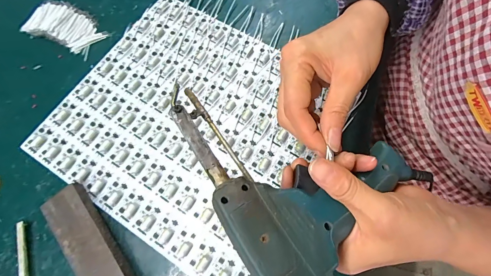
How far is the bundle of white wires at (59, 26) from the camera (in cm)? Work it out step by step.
Edge pixels: (35, 9), (105, 38)
Real size ≈ 9.6 cm
Size in pixels = √((105 - 35)² + (38 - 9)²) = 76 px
Focal length ≈ 290 px
Distance = focal length · real size / size in pixels = 290 · 9.6 / 76 = 36.6 cm
